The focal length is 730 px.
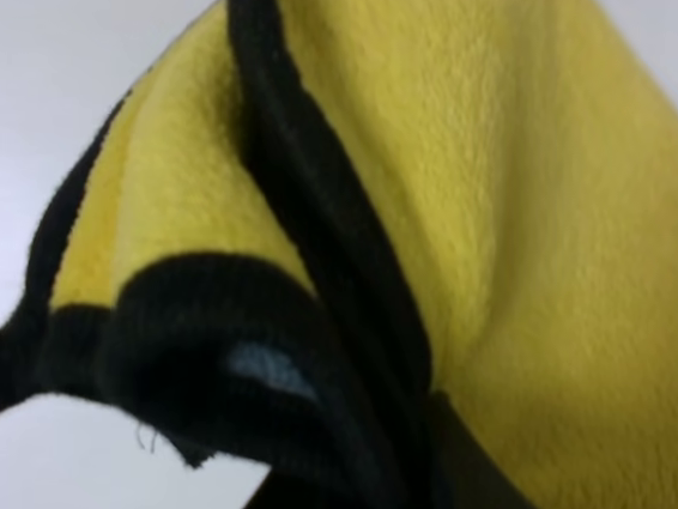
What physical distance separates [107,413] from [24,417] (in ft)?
0.07

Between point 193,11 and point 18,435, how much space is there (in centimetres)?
12.7

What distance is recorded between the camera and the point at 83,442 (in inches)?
8.02

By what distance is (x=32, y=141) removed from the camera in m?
0.20

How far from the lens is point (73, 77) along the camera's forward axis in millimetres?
203

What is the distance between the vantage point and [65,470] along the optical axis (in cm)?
20.4

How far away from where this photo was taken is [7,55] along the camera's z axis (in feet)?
0.66

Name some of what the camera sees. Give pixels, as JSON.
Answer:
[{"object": "towel", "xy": [319, 231]}]

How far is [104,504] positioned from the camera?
8.05 inches

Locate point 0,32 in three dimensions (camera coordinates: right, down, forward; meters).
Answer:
(-0.093, -0.061, 0.202)

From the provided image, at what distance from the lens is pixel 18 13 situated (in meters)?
0.20

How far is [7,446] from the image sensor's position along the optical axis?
20.3 cm

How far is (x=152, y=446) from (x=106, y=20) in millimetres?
118

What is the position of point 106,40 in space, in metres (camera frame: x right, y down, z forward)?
(-0.064, -0.059, 0.203)
